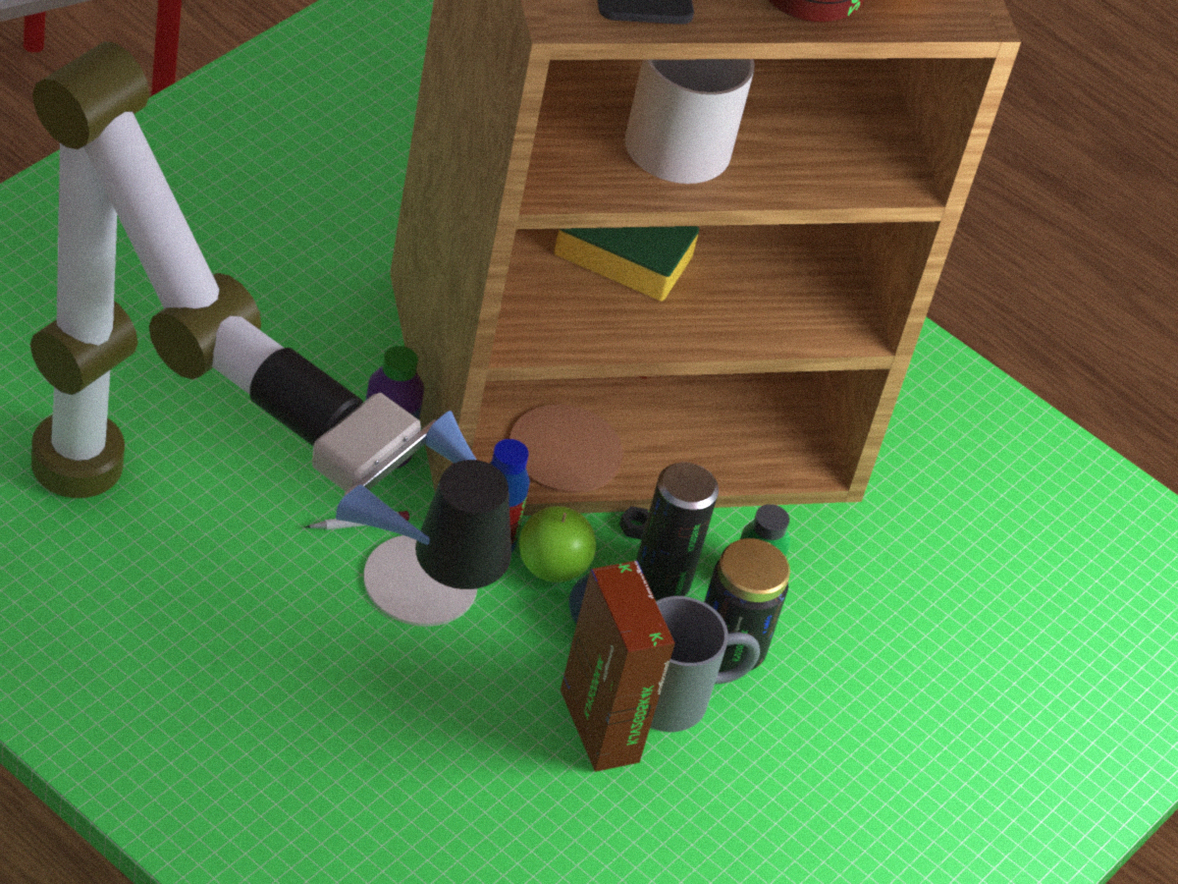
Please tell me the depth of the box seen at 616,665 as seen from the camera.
2.48m
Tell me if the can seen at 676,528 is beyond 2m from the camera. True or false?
True
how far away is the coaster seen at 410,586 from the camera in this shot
2.66m
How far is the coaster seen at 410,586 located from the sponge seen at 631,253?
0.35m
